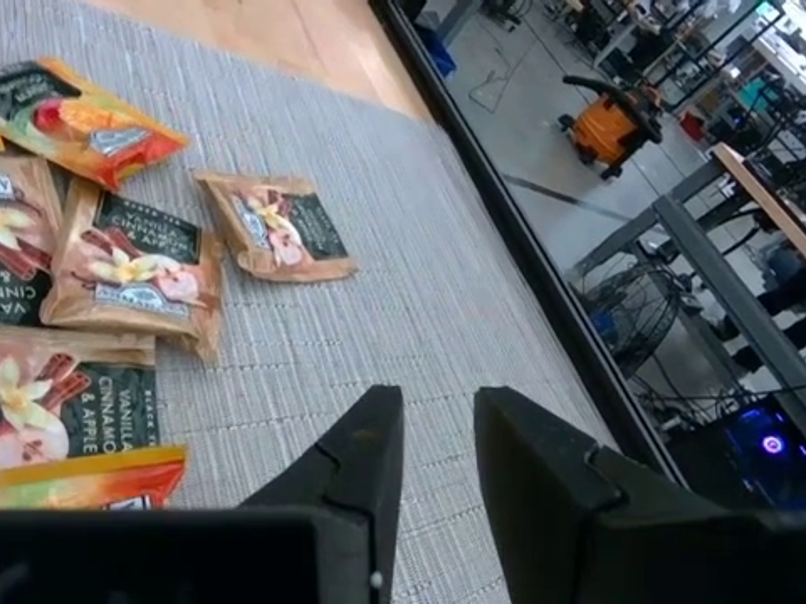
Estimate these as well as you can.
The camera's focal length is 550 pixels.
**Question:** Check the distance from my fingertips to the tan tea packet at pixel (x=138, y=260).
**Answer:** About 6.0 in.

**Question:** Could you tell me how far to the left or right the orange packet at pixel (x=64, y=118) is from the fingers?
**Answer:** From here, 5.8 in left.

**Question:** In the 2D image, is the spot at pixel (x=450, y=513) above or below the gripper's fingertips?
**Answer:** The spot at pixel (x=450, y=513) appears below the gripper's fingertips in the 2D image.

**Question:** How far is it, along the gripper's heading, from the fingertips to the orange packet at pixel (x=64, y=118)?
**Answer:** That'd be 5.7 in.

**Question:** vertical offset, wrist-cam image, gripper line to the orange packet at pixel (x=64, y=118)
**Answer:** Move 2.0 in up.

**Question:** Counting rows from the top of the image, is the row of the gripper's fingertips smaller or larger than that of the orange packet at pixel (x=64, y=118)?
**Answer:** The row number is larger for the gripper's fingertips.

